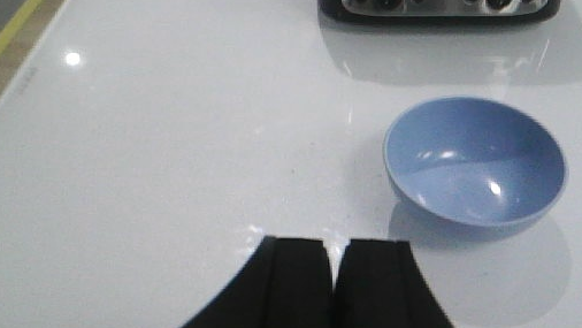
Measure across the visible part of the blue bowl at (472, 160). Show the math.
True size ≈ 13.2 cm
Opposite edges: (389, 129), (559, 195)
Apparent size = √((559 − 389)² + (195 − 129)²) = 182 px
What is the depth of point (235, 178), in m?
0.481
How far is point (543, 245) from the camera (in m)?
0.432
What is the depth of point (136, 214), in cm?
45.7
